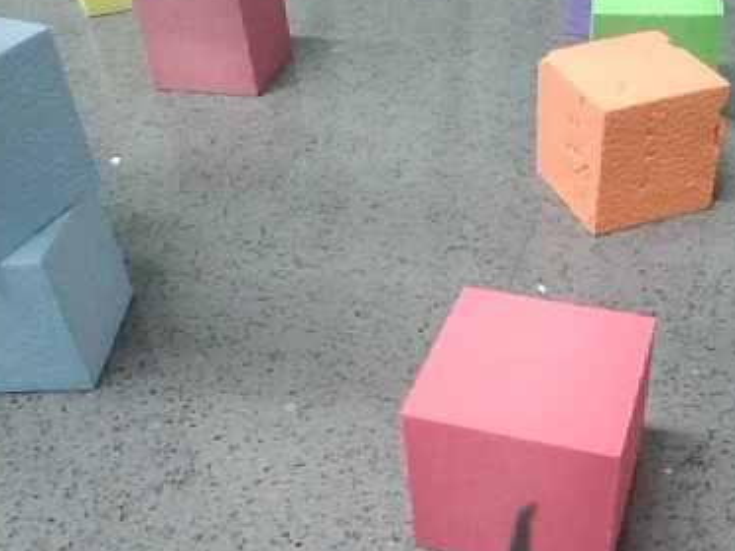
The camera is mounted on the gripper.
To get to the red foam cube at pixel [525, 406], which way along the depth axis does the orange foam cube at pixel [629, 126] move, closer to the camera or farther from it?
Closer
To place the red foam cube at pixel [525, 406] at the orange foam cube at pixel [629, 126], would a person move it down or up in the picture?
Up
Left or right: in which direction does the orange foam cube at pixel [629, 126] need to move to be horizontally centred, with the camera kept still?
Left
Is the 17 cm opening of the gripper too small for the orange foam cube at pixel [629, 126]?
No
